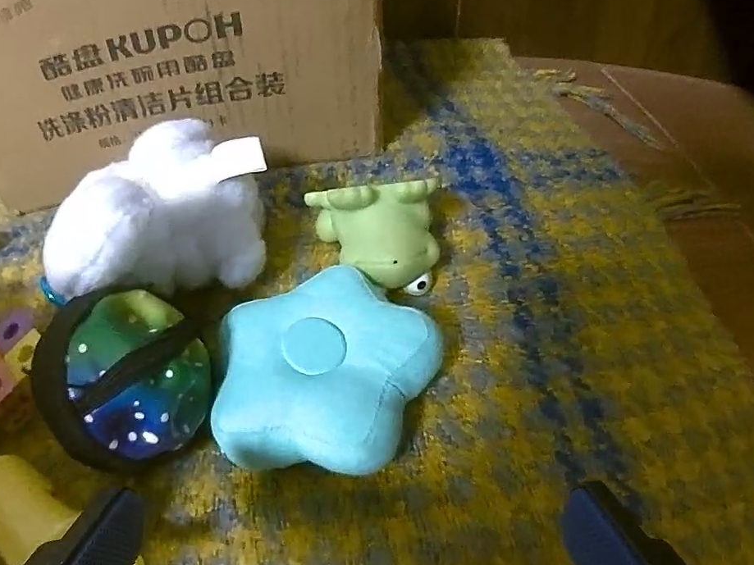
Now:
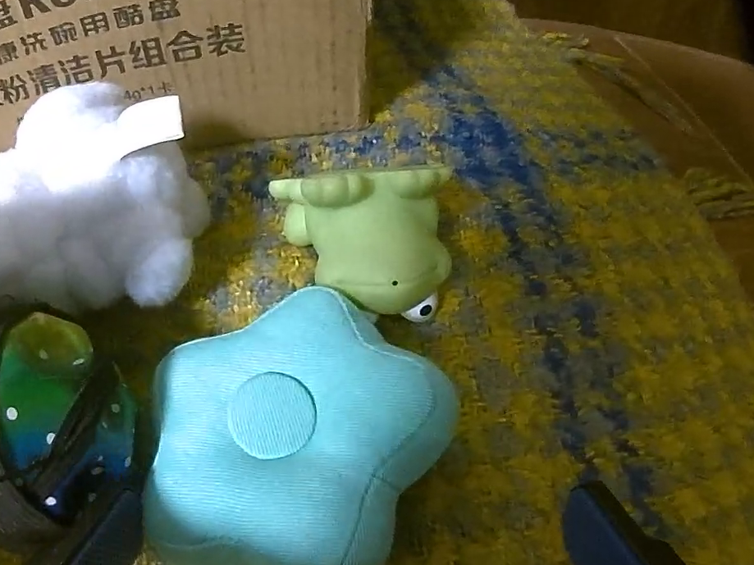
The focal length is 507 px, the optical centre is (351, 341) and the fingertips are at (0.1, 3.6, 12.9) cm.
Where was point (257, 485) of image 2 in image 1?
[304, 391]
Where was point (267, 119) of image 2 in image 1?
[302, 147]
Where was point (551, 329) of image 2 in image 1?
[521, 299]
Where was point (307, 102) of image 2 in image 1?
[333, 134]
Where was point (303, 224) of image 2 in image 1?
[330, 224]
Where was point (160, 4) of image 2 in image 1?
[220, 56]
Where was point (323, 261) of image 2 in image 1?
[345, 250]
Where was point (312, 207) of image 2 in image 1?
[336, 211]
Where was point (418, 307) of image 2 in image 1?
[415, 282]
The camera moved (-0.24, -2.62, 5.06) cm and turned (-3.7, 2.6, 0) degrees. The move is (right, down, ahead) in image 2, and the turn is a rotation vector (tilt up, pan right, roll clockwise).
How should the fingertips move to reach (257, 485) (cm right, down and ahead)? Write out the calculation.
Match in image 1: (304, 391)
Lens distortion: small
With the camera's turn undone = (304, 391) rotated by (3.7, -2.6, 0) degrees = (281, 358)
Shift in y = 358 - 485 = -127 px
Pixels from centre = 358 - 341 = 17 px
Depth = (focal length * move down - pixels from centre * move ahead) / shift = (507 * (-2.62) - 17 * 5.06) / (-127) = (-1328.34 - 86.02) / (-127) = -1414.36 / (-127) = 11.1 cm
Right of the camera ~ -2.2 cm
Down from the camera ~ 3.3 cm
Offset = (right, down, depth) - fingertips = (-2.2, 3.3, 11.1) - (0.1, 3.6, 12.9) = (-2.3, -0.3, -1.8) cm
Between the fingers? maybe
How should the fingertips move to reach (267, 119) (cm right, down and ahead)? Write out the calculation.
Match in image 1: (302, 147)
Lens distortion: too large to triangulate
Depth by eye ~ 19.2 cm
Right of the camera ~ -3.4 cm
Down from the camera ~ -9.1 cm
Offset = (right, down, depth) - fingertips = (-3.4, -9.1, 19.2) - (0.1, 3.6, 12.9) = (-3.5, -12.7, 6.3) cm
Between the fingers? no
